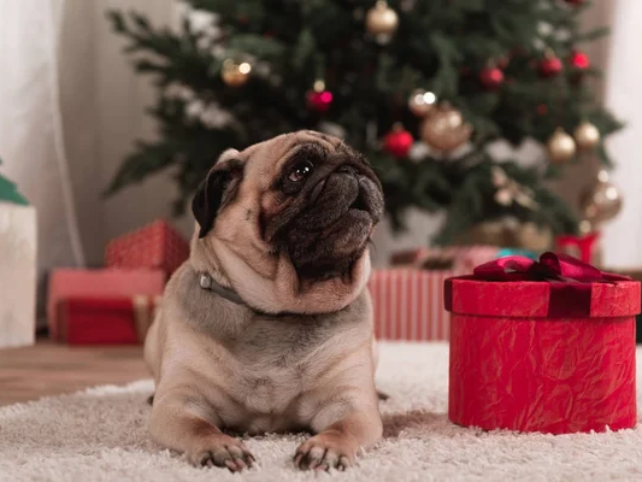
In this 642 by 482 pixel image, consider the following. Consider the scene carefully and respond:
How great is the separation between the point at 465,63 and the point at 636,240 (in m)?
1.67

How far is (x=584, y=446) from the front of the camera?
55.1 inches

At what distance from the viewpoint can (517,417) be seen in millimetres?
1538

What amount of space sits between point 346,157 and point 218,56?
6.67 ft

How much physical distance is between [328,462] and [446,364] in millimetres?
1360

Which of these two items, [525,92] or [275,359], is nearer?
[275,359]

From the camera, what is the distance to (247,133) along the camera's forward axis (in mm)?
3779

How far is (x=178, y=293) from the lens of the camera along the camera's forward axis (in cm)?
162

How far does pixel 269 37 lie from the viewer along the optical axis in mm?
3442

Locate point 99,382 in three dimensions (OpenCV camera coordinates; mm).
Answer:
(-591, 377, 2325)

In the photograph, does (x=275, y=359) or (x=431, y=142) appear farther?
(x=431, y=142)

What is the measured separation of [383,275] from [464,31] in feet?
3.58

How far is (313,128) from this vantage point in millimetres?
3727

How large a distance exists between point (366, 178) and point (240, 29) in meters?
2.27

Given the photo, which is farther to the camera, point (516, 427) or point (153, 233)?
point (153, 233)

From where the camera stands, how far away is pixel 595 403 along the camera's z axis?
5.02ft

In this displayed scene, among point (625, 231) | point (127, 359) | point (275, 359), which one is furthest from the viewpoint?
point (625, 231)

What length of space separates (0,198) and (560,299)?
5.47 feet

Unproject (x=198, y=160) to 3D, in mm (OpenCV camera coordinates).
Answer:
(-515, -336, 3653)

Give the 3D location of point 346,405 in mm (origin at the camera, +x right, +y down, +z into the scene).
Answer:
(43, 279, 1479)

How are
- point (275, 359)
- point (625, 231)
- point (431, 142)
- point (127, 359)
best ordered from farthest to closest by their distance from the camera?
point (625, 231) > point (431, 142) > point (127, 359) > point (275, 359)

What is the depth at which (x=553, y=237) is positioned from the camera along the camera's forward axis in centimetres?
412

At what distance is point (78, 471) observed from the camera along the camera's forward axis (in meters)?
1.23
